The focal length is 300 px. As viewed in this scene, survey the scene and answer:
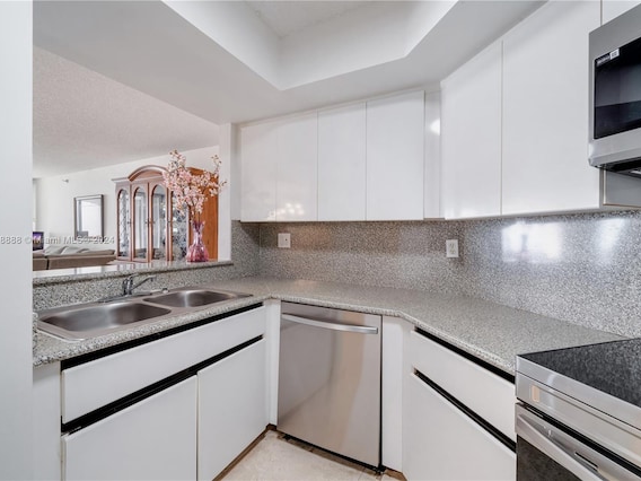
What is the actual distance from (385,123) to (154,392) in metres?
1.75

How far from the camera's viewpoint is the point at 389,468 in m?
1.50

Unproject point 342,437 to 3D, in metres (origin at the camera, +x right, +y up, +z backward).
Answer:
(0.12, -1.03, -1.58)

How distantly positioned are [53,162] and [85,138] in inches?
76.7

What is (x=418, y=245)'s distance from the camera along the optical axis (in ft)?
6.36

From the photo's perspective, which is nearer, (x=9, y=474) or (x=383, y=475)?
(x=9, y=474)

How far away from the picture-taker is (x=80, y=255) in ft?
13.0

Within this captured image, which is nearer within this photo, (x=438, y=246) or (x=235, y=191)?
(x=438, y=246)

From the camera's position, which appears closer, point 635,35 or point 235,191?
point 635,35

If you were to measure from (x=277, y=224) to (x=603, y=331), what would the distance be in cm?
207

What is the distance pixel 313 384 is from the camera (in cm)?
166

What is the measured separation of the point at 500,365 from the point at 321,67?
1620 mm

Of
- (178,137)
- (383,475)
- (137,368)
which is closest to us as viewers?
(137,368)

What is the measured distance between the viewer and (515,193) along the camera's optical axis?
1116 millimetres

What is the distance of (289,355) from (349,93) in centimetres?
158

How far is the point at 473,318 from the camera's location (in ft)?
4.15

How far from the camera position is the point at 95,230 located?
5821 mm

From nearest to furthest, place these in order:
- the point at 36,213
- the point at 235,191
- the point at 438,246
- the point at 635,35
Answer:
the point at 635,35 → the point at 438,246 → the point at 235,191 → the point at 36,213

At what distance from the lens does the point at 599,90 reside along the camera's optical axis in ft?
2.65

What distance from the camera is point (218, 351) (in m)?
1.47

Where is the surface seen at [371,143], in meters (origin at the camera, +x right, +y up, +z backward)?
(0.32, 0.59, -1.83)

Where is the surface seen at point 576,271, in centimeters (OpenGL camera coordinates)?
(102, -12, -117)

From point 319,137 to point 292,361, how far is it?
1415 mm
